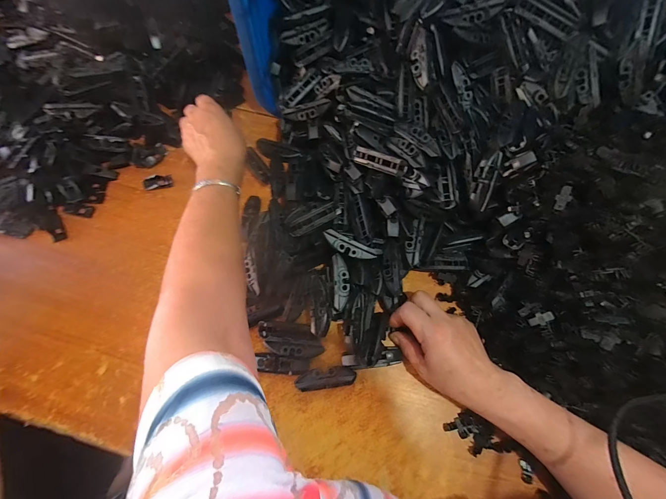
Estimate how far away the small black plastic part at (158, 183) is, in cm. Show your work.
Edge pixels: (142, 184), (173, 179)
Real size ≈ 4.6 cm
Size in the image = √((173 - 142)² + (184 - 179)²) = 31 px
Focal length ≈ 290 px
Distance from the camera = focal length × real size / size in the image = 290 × 4.6 / 31 = 43.0 cm
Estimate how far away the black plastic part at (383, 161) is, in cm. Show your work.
Edge pixels: (352, 152), (405, 170)
Real size ≈ 7.2 cm
Size in the image = √((405 - 352)² + (170 - 152)²) = 56 px
Distance from the camera = focal length × real size / size in the image = 290 × 7.2 / 56 = 37.3 cm
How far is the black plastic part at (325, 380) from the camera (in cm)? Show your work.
Edge pixels: (294, 383), (356, 374)
Real size ≈ 7.5 cm
Size in the image = √((356 - 294)² + (383 - 374)²) = 63 px
Distance from the camera = focal length × real size / size in the image = 290 × 7.5 / 63 = 34.5 cm
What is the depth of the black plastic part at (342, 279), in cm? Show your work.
Edge pixels: (339, 253), (341, 312)
Real size ≈ 7.2 cm
Size in the image = √((341 - 339)² + (312 - 253)²) = 59 px
Distance from the camera = focal length × real size / size in the image = 290 × 7.2 / 59 = 35.4 cm
